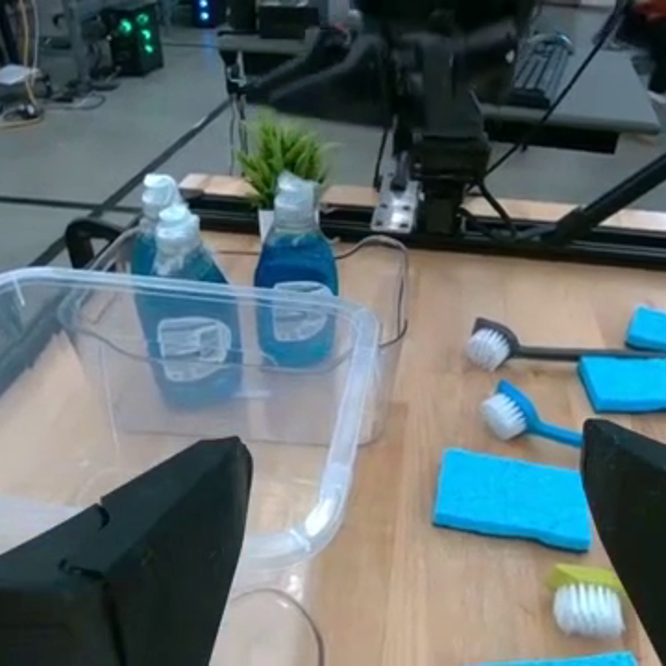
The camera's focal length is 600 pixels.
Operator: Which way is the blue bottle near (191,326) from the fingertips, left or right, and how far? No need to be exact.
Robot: left by 12 cm
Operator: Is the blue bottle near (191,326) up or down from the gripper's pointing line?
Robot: down
